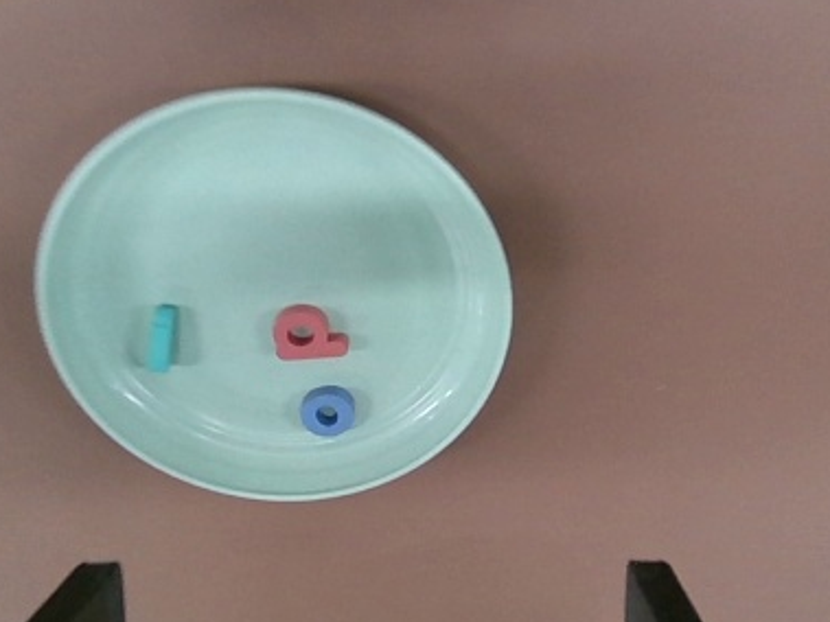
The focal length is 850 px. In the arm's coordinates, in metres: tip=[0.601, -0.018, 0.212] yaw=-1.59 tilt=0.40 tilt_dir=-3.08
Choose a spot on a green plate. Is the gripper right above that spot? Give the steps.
Green plate: pixel (233, 206)
Where the gripper would land: (387, 172)
Gap right in the image ≈ -0.067 m
Gap up in the image ≈ -0.015 m
Image right, in the arm's axes = (cos(yaw), sin(yaw)) = (cos(-1.59), sin(-1.59)) = (-0.019, -1.000)
Image up, in the arm's axes = (-sin(yaw), cos(yaw)) = (1.000, -0.019)
Move = gap right × image right + gap up × image up = -0.067 × (-0.019, -1.000) + (-0.015) × (1.000, -0.019) = (-0.014, 0.067) m
New position = tip + move = (0.601, -0.018) + (-0.014, 0.067) = (0.587, 0.049) m
Distance to move = √((-0.014)² + 0.067²) = 0.068 m
Lined up (within 0.02 m)? 0.068 ≥ 0.02, so no
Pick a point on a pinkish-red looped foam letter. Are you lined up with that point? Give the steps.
Pinkish-red looped foam letter: pixel (301, 327)
Where the gripper would land: (387, 172)
Gap right in the image ≈ -0.043 m
Gap up in the image ≈ -0.074 m
Image right, in the arm's axes = (cos(yaw), sin(yaw)) = (cos(-1.59), sin(-1.59)) = (-0.019, -1.000)
Image up, in the arm's axes = (-sin(yaw), cos(yaw)) = (1.000, -0.019)
Move = gap right × image right + gap up × image up = -0.043 × (-0.019, -1.000) + (-0.074) × (1.000, -0.019) = (-0.073, 0.044) m
New position = tip + move = (0.601, -0.018) + (-0.073, 0.044) = (0.528, 0.026) m
Distance to move = √((-0.073)² + 0.044²) = 0.085 m
Lined up (within 0.02 m)? 0.085 ≥ 0.02, so no
